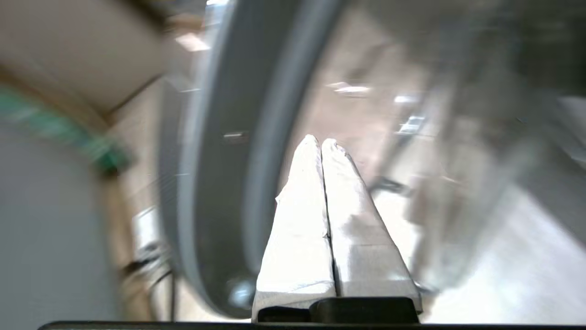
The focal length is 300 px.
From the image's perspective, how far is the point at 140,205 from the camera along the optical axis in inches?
58.69

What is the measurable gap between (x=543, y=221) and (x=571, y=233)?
5.4 centimetres

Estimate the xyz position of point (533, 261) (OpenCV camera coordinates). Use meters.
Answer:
(0.577, 0.223, 0.702)

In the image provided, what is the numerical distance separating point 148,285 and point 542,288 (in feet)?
4.319

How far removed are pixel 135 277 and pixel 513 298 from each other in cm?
131.5

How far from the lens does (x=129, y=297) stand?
1.191 m

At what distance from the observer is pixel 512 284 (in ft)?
2.321

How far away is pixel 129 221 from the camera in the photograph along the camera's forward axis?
4.754 ft

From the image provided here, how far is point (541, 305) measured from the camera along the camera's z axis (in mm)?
678

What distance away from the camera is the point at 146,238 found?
1321mm

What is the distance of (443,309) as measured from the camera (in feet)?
2.458

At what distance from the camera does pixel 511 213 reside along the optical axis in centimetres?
74.1

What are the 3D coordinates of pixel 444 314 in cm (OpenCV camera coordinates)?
(38.6, 36.9, 74.6)

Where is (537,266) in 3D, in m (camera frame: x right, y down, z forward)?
(0.582, 0.233, 0.697)

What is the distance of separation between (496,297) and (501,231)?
15.9 cm

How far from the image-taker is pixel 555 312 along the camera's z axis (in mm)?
666
